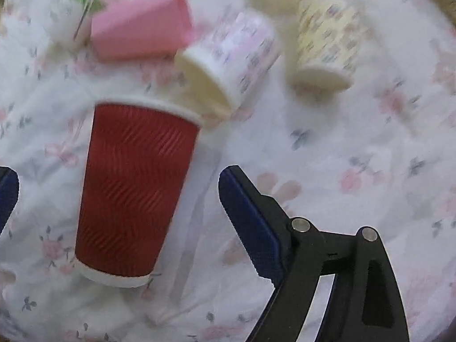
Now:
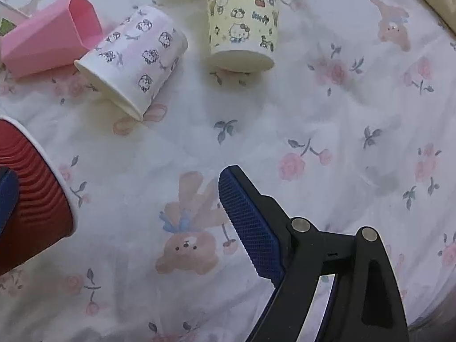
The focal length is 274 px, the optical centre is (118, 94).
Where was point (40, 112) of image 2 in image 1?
[124, 96]
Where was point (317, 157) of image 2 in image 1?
[371, 177]
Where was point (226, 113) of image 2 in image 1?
[303, 123]
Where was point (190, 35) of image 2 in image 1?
[281, 46]
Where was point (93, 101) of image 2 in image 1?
[179, 93]
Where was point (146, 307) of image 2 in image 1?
[205, 297]
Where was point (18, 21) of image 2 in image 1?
[108, 3]
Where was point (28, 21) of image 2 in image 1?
[122, 4]
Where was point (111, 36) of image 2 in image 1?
[217, 34]
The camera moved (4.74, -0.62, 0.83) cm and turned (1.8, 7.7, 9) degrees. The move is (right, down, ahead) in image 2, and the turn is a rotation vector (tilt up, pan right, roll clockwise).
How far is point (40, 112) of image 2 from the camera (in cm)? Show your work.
In image 1: (124, 96)
Lens distortion: small
With the camera's turn undone = (124, 96) rotated by (-1.8, -7.7, -9) degrees = (88, 107)
Parallax in x = 88 − 40 = 48 px
Pixels from centre = 88 − 118 = -30 px
Depth = (focal length × move right − pixels from centre × move ahead) ÷ parallax = (274 × 4.74 − (-30) × 0.83) ÷ 48 = (1298.76 − (-24.9)) ÷ 48 = 1323.66 ÷ 48 = 27.6 cm
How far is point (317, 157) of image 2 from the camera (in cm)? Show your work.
In image 1: (371, 177)
Lens distortion: too large to triangulate
Depth ≈ 16.1 cm
